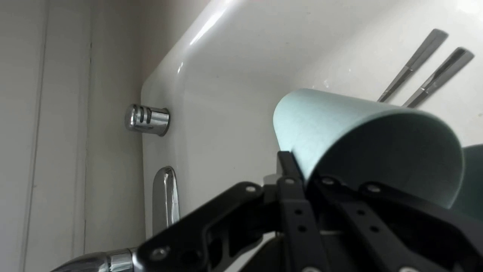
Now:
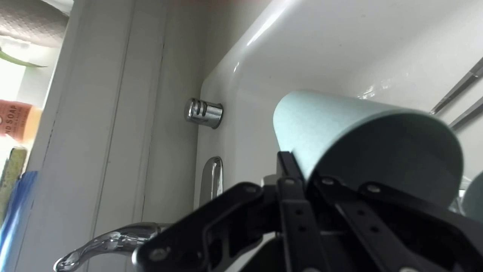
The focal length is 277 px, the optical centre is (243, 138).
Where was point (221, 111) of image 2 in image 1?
[167, 116]
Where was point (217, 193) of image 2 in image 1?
[172, 206]
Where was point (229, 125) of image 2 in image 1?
[179, 131]
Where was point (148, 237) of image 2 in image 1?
[96, 270]
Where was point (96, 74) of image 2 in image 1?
[7, 83]
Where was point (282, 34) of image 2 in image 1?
[227, 32]
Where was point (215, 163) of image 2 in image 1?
[166, 174]
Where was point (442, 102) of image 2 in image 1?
[384, 95]
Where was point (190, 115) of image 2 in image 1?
[132, 124]
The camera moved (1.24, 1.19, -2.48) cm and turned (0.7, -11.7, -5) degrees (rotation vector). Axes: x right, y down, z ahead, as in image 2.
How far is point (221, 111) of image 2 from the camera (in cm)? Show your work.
Match in image 1: (167, 116)
Lens distortion: small
With the camera's turn undone = (167, 116) rotated by (-0.7, 11.7, 5) degrees = (227, 116)
Parallax in x = 227 - 221 = 6 px, too small to triangulate
Depth by eye: about 47.2 cm
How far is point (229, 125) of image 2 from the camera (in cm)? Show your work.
Match in image 1: (179, 131)
Lens distortion: small
With the camera's turn undone = (179, 131) rotated by (-0.7, 11.7, 5) degrees = (237, 132)
Parallax in x = 237 - 229 = 8 px, too small to triangulate
Depth by eye: about 45.1 cm
